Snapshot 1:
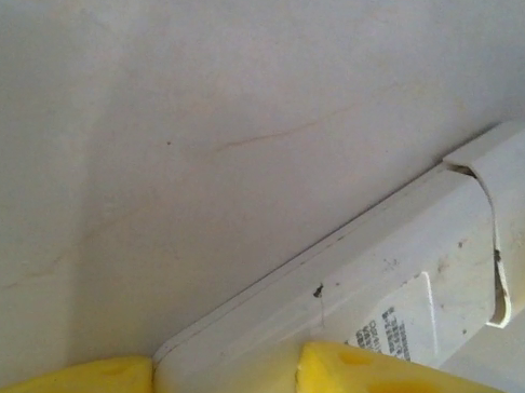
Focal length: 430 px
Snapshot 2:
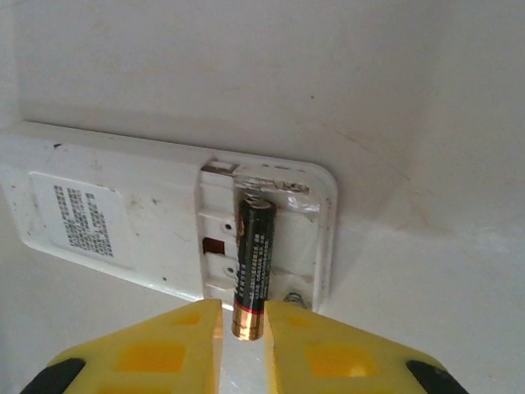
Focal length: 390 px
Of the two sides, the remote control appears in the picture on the left.
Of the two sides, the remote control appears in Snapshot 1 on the right.
